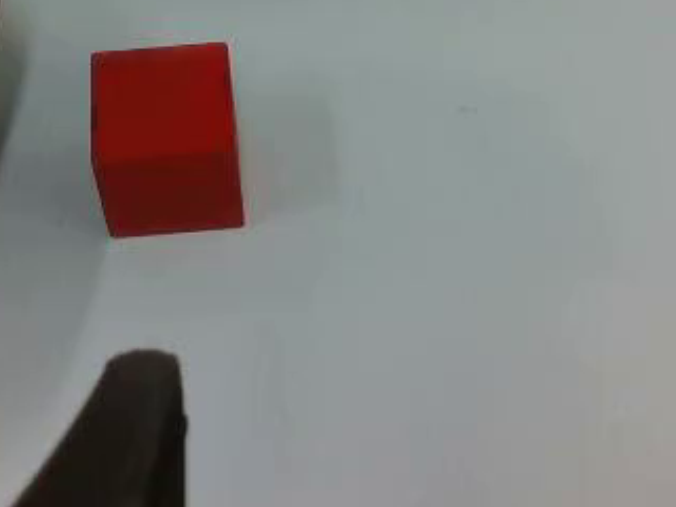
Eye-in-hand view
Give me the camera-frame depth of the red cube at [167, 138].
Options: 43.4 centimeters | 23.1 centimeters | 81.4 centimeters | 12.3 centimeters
43.4 centimeters
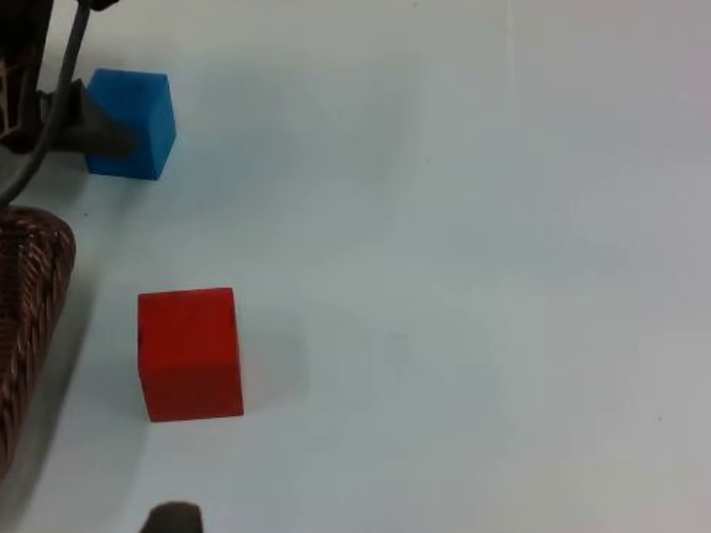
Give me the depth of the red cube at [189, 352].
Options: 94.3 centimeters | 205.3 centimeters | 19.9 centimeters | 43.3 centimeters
43.3 centimeters
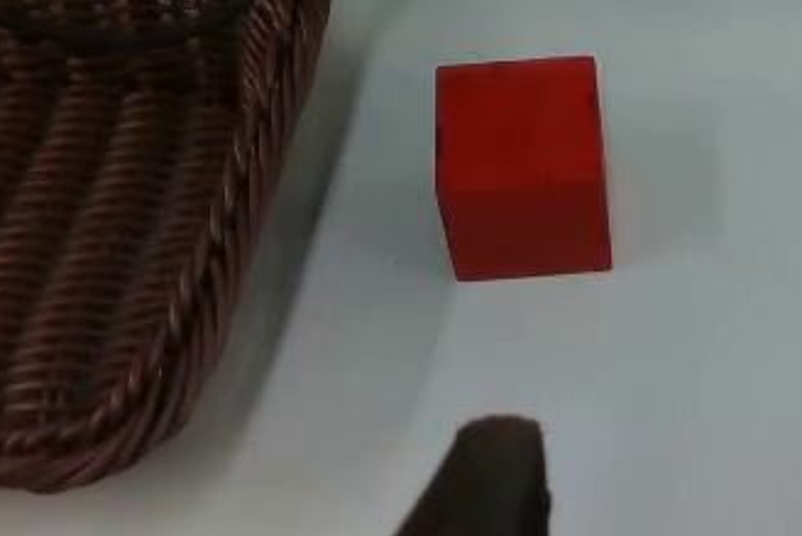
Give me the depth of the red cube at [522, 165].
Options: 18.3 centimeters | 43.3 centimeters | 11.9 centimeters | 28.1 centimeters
43.3 centimeters
